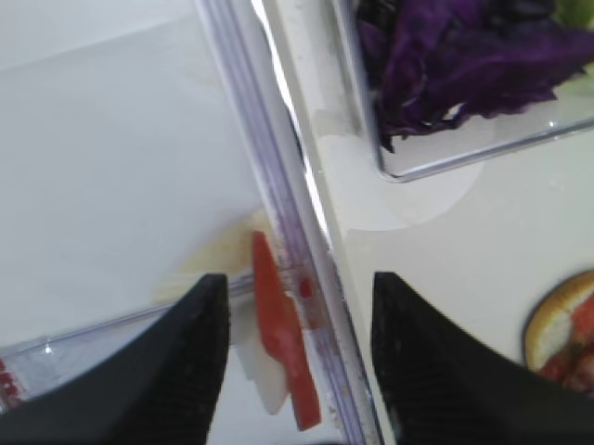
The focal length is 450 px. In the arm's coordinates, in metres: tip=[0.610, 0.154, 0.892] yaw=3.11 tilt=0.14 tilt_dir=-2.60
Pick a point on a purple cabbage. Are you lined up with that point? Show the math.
Purple cabbage: at (452, 60)
Where the gripper would land: (272, 193)
Offset right in the picture ≈ 0.070 m
Offset up in the picture ≈ 0.062 m
Picture right, in the arm's axes = (cos(yaw), sin(yaw)) = (cos(3.11), sin(3.11)) = (-1.000, 0.032)
Picture up, in the arm's axes = (-sin(yaw), cos(yaw)) = (-0.032, -1.000)
Move = offset right * picture right + offset up * picture up = 0.070 * (-1.000, 0.032) + 0.062 * (-0.032, -1.000) = (-0.072, -0.060) m
New position = tip + move = (0.610, 0.154) + (-0.072, -0.060) = (0.538, 0.094) m
Length of the move = sqrt((-0.072)^2 + (-0.060)^2) = 0.094 m
Lined up (within 0.02 m)? 0.094 >= 0.02, so no
